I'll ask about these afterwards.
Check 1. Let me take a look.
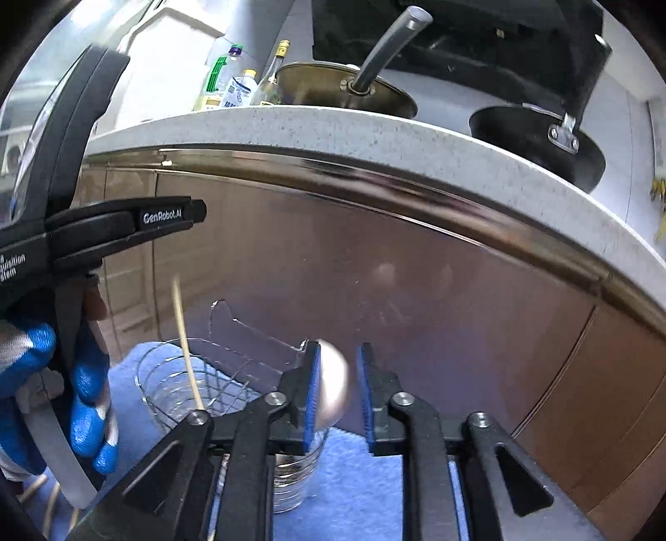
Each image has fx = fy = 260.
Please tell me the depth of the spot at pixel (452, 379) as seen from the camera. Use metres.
0.228 m
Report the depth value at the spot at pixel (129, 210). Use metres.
0.066 m
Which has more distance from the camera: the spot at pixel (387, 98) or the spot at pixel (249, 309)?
the spot at pixel (387, 98)
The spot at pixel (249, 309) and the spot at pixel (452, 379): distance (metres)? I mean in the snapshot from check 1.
0.232 m
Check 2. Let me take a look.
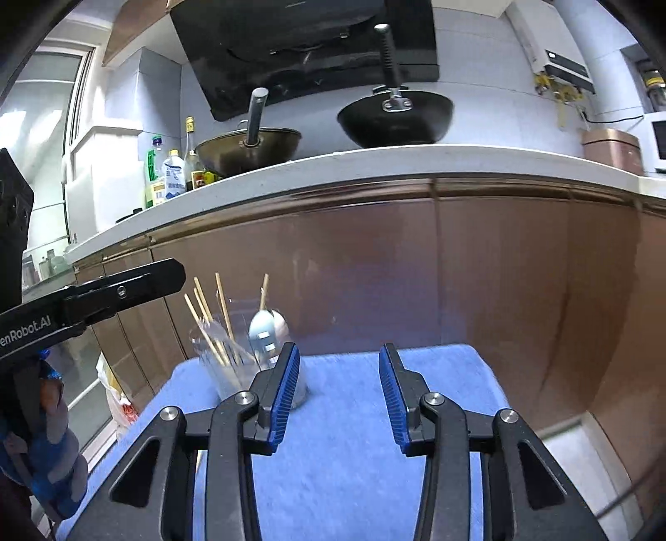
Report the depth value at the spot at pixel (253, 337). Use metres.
0.284 m
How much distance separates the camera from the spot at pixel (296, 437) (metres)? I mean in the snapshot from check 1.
0.066 m
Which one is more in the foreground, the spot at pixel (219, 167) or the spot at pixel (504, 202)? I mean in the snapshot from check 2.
the spot at pixel (504, 202)
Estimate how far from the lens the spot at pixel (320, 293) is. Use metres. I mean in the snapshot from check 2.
0.426 m
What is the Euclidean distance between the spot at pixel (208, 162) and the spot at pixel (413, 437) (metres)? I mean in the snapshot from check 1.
0.310 m
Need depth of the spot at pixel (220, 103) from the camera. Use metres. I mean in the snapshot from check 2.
0.749 m
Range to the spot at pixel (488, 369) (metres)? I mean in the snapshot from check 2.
0.340 m
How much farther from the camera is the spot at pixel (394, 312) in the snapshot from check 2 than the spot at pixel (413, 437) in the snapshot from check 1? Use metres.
0.361 m
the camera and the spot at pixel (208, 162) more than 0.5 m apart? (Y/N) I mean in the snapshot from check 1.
N
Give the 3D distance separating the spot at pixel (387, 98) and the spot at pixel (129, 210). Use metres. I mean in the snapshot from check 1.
0.463 m
